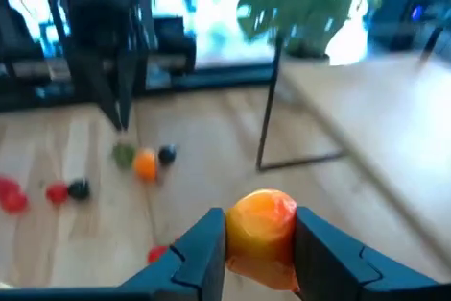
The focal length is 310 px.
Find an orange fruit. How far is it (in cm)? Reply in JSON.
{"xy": [262, 228], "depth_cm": 9.6}
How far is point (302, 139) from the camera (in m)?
0.48
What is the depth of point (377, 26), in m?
3.12
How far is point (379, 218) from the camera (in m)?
0.37
